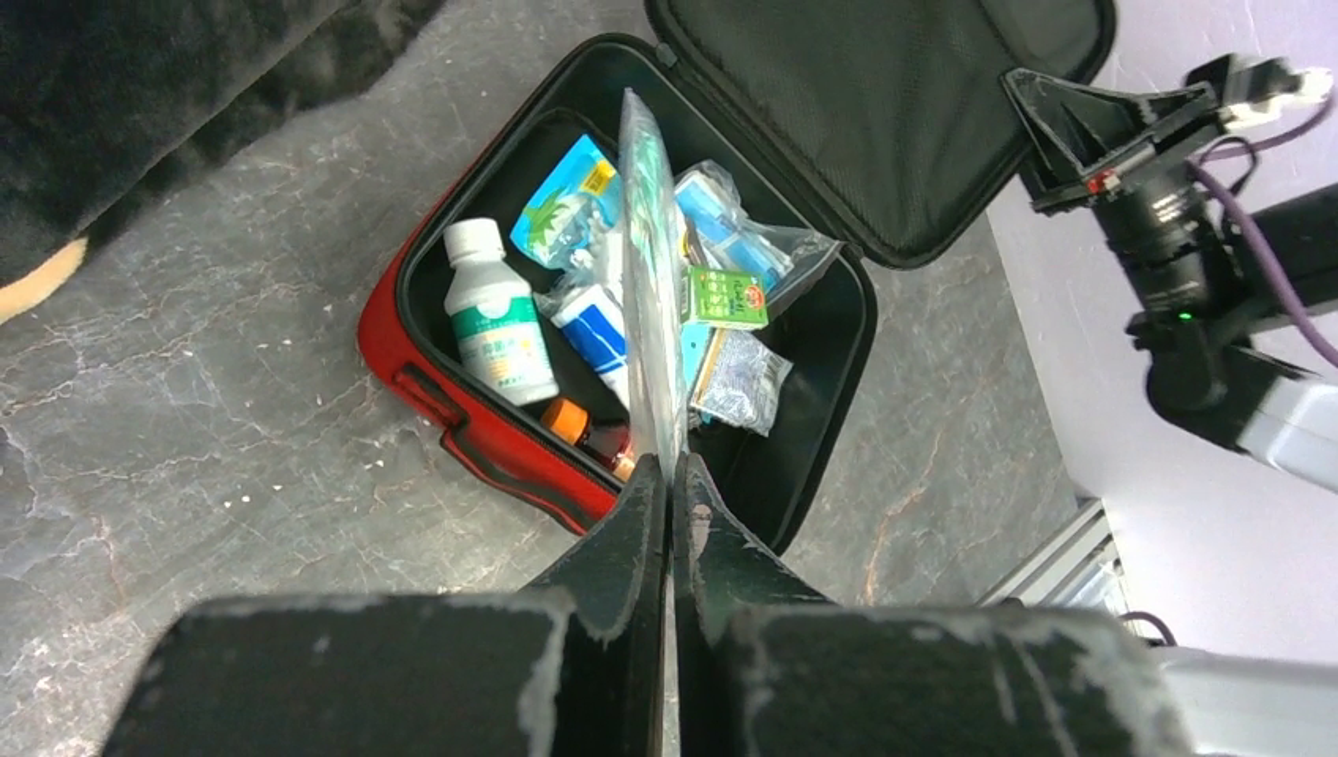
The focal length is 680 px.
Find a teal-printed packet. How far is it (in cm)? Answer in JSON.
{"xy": [573, 208], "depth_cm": 40.6}
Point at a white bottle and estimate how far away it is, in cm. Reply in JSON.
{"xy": [489, 298], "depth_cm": 34.4}
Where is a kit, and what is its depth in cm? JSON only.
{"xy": [838, 101], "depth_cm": 42.9}
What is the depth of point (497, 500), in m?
0.383
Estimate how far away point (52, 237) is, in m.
0.247
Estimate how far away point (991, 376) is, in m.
0.676
